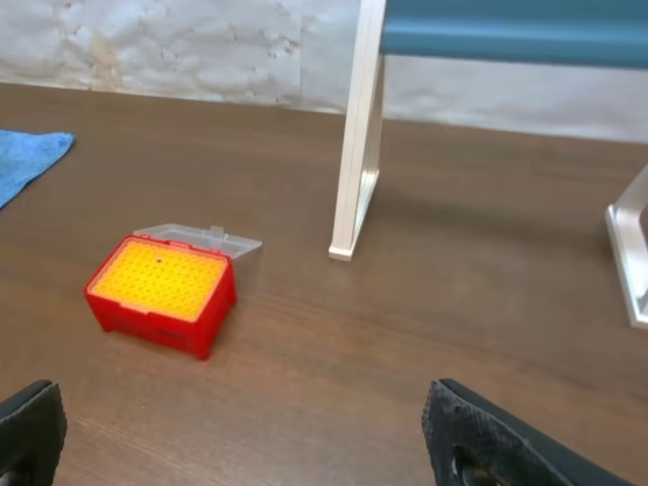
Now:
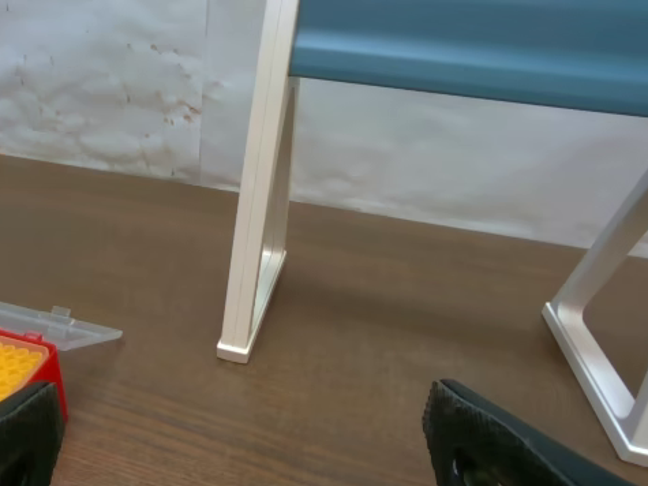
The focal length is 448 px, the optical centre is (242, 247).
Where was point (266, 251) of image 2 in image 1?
[364, 175]
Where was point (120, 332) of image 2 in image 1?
[260, 242]
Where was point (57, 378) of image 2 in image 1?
[231, 277]
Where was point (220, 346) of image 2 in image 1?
[331, 249]
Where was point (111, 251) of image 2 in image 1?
[239, 179]
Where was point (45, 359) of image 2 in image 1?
[226, 265]
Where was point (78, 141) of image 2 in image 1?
[195, 78]
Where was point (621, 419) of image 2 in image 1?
[639, 298]
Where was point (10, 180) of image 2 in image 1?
[148, 120]
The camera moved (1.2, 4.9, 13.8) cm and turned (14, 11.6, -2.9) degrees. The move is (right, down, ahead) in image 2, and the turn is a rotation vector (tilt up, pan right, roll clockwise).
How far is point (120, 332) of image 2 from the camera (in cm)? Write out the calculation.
Same point in image 1: (260, 242)
Lens distortion: small
With the camera's turn undone = (260, 242) rotated by (-14, -11.6, 2.9) degrees = (165, 353)
Shift in x = 165 − 120 = 45 px
Pixels from centre = 165 − 242 = -77 px
Depth = (focal length × move right − pixels from centre × move ahead) / shift = (448 × 1.2 − (-77) × 13.8) / 45 = (537.6 − (-1062.6)) / 45 = 1600.2 / 45 = 35.6 cm
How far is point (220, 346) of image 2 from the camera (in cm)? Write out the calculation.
Same point in image 1: (331, 249)
Lens distortion: small
With the camera's turn undone = (331, 249) rotated by (-14, -11.6, 2.9) degrees = (237, 362)
Shift in x = 237 − 220 = 17 px
Pixels from centre = 237 − 242 = -5 px
Depth = (focal length × move right − pixels from centre × move ahead) / shift = (448 × 1.2 − (-5) × 13.8) / 17 = (537.6 − (-69)) / 17 = 606.6 / 17 = 35.7 cm
